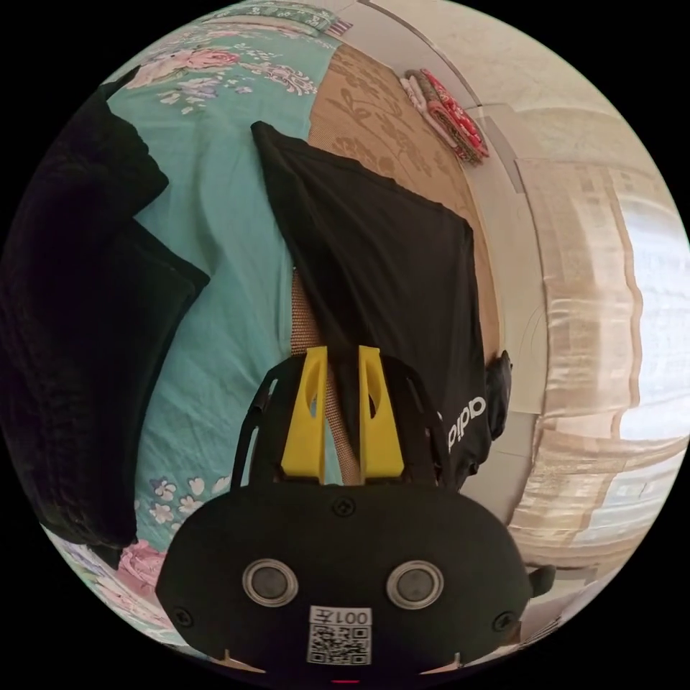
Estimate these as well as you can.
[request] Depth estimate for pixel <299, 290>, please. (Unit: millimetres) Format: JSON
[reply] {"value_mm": 219}
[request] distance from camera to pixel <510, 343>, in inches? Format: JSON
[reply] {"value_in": 36.8}
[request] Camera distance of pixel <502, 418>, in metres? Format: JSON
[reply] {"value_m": 0.668}
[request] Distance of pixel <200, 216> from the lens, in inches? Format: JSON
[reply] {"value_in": 5.3}
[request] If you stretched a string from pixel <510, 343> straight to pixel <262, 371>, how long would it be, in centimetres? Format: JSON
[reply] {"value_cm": 125.6}
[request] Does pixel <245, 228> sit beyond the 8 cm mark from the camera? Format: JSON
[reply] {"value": true}
